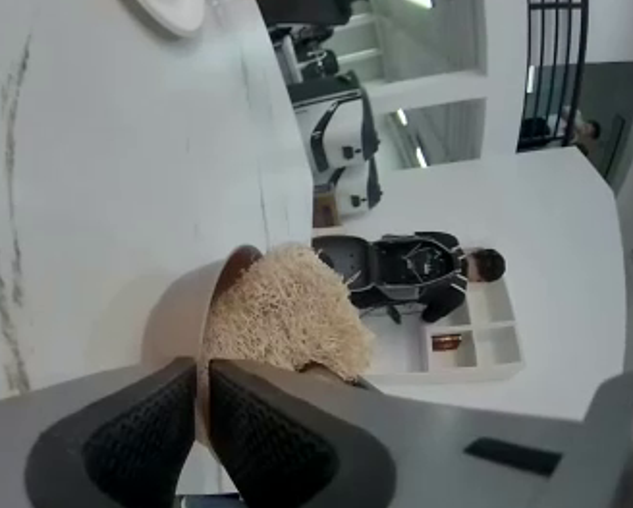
For this image, determine the depth of the spot at (203, 136).
I'd estimate 0.21 m.
the spot at (107, 68) further from lens than the spot at (319, 85)
nope
What's the distance to the spot at (14, 219) from the camera position?
Close to 0.06 m.
Camera distance of the spot at (427, 379)?
Close to 2.00 m.
Camera distance of the spot at (377, 215)?
Its depth is about 2.97 m.
What depth would a depth sensor at the camera report for the spot at (379, 91)?
2.84 m, roughly.
